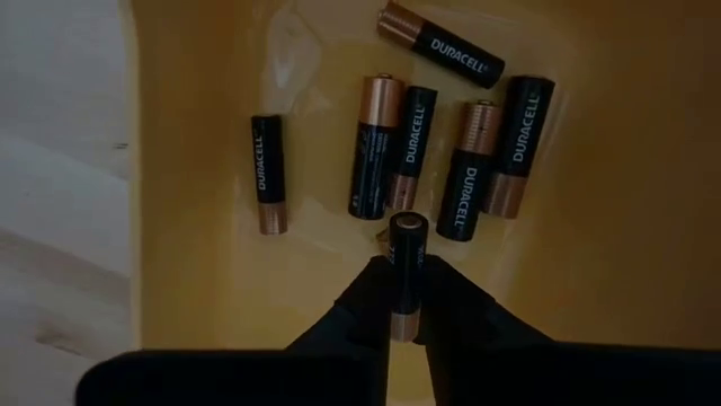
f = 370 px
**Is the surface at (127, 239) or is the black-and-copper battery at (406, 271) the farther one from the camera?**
surface at (127, 239)

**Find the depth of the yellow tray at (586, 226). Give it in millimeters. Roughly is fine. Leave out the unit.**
124

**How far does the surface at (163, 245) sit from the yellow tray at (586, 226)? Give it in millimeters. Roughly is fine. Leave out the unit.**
135

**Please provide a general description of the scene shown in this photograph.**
A dark two-fingered gripper extends over a yellow container and holds a battery between its fingertips. Several other black and copper-coloured batteries lie in the container. A pale surface is visible along the left side, and the lighting is dim.

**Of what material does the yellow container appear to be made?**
The yellow container appears to be made of plastic.

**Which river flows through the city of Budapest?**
The Danube

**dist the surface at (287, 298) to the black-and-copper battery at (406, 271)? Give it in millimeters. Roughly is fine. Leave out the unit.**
77

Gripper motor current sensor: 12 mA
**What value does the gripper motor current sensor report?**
The gripper motor current sensor reports 12 mA.

